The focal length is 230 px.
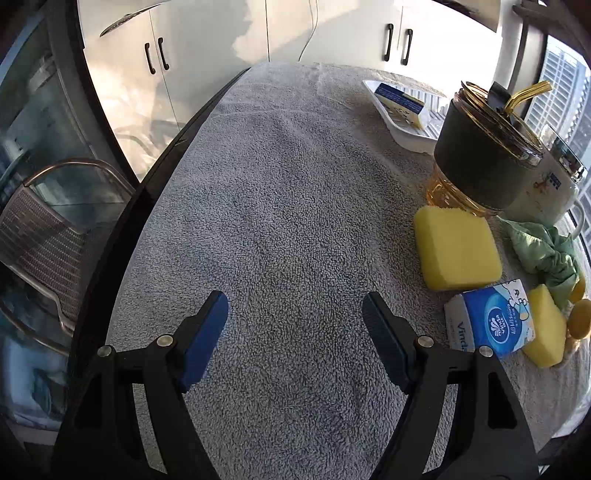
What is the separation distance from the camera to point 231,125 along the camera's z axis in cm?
25.6

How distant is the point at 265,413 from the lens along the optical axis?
0.10 m

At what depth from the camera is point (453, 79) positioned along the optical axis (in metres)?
0.47

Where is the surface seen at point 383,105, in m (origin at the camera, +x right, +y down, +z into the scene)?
(0.129, -0.186, 0.267)

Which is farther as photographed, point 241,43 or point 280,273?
point 241,43

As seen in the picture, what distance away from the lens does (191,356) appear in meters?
0.07

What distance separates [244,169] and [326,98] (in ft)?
0.68

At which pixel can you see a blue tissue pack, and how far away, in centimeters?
(400, 99), 23.2 centimeters

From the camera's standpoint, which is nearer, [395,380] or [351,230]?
[395,380]

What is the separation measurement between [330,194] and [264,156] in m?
0.08

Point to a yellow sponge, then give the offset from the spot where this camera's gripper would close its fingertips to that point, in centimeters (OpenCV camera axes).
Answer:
(457, 247), offset (11.0, -2.7, -0.6)

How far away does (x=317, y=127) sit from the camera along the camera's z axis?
24.7 centimetres

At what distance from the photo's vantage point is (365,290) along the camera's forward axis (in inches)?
5.41

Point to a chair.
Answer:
[44, 229]

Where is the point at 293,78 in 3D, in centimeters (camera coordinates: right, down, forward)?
(0.0, -31.4, 37.5)

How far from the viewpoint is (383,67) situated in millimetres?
509

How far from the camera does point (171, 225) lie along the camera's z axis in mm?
172

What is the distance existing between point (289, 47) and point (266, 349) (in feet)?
2.37

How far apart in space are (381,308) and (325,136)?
0.667 ft

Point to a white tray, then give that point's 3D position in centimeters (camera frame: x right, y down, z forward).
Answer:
(397, 127), at (10.6, -11.0, 19.6)

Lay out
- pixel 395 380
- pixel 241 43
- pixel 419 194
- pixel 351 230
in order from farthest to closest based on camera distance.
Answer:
pixel 241 43 → pixel 419 194 → pixel 351 230 → pixel 395 380

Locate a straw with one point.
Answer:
[528, 94]
